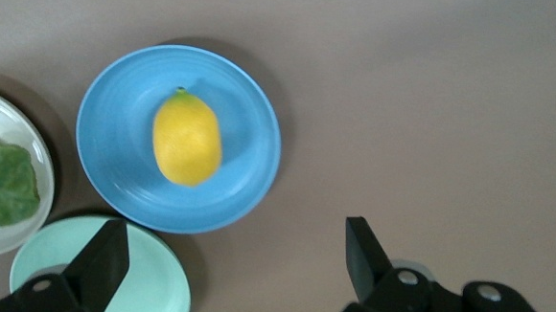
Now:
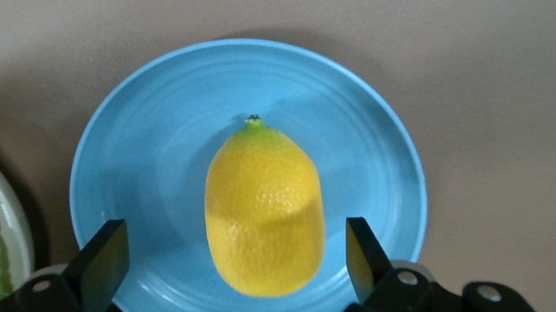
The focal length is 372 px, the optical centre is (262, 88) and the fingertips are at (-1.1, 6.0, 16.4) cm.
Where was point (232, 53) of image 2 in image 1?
[171, 52]
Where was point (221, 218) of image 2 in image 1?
[161, 140]
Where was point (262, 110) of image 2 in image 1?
[188, 84]
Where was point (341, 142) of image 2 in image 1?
[233, 107]
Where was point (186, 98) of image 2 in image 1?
[144, 77]
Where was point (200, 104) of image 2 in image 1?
[153, 81]
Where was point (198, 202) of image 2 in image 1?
[151, 136]
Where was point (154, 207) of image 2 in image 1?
[126, 141]
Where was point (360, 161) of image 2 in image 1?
[245, 118]
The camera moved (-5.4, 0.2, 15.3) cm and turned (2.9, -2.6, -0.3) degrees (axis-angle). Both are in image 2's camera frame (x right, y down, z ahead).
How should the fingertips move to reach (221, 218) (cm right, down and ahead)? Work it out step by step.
In image 1: (161, 140)
Lens distortion: small
Without the rotation = (161, 140) rotated by (-2.9, 2.6, 0.3) degrees = (178, 158)
Shift in y = 158 - 218 = -60 px
Pixels from centre = 158 - 88 = 70 px
Depth = (focal length * move down - pixels from centre * move ahead) / shift = (372 * 0.2 - 70 * 15.3) / (-60) = (74.4 - 1071) / (-60) = -996.6 / (-60) = 16.6 cm
Right of the camera = (x - centre x) * depth / focal length = (221 - 262) * 16.6 / 372 = -1.8 cm
Down from the camera = (y - centre y) * depth / focal length = (218 - 88) * 16.6 / 372 = 5.8 cm
From the fingertips = (right, down, depth) - fingertips = (-1.8, 5.8, 16.6) - (-1.1, 6.0, 16.4) = (-0.7, -0.2, 0.2) cm
Between the fingers? yes
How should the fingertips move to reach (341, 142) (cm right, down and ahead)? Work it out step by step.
In image 1: (233, 107)
Lens distortion: small
Without the rotation = (233, 107) rotated by (-2.9, 2.6, 0.3) degrees = (250, 126)
Shift in x = 250 - 341 = -91 px
Pixels from centre = 250 - 262 = -12 px
Depth = (focal length * move right - pixels from centre * move ahead) / shift = (372 * (-5.4) - (-12) * 15.3) / (-91) = (-2008.8 - (-183.6)) / (-91) = -1825.2 / (-91) = 20.1 cm
Right of the camera = (x - centre x) * depth / focal length = (341 - 262) * 20.1 / 372 = 4.3 cm
Down from the camera = (y - centre y) * depth / focal length = (142 - 88) * 20.1 / 372 = 2.9 cm
From the fingertips = (right, down, depth) - fingertips = (4.3, 2.9, 20.1) - (-1.1, 6.0, 16.4) = (5.4, -3.1, 3.7) cm
Between the fingers? no
